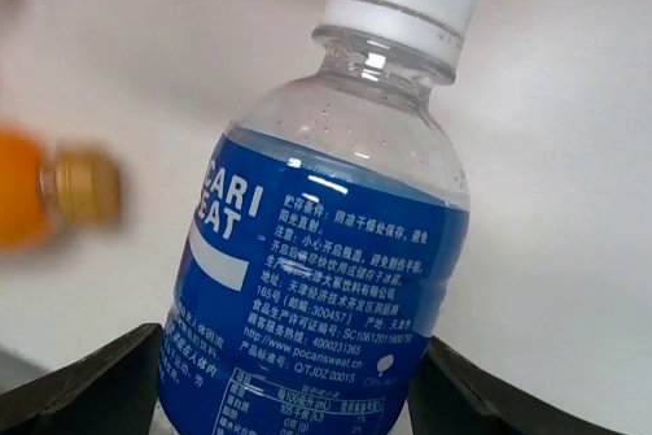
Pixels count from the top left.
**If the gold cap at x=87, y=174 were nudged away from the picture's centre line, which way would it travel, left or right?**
left

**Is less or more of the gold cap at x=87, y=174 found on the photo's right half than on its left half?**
less

